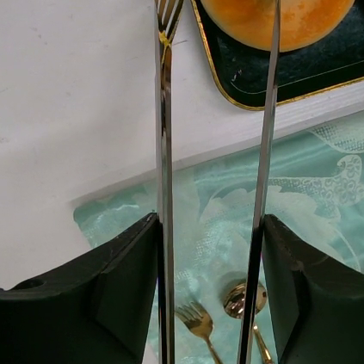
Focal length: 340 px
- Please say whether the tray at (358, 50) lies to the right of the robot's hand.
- Yep
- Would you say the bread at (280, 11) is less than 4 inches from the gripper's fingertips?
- Nope
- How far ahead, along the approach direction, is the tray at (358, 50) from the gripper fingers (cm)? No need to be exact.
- About 15 centimetres, forward only.
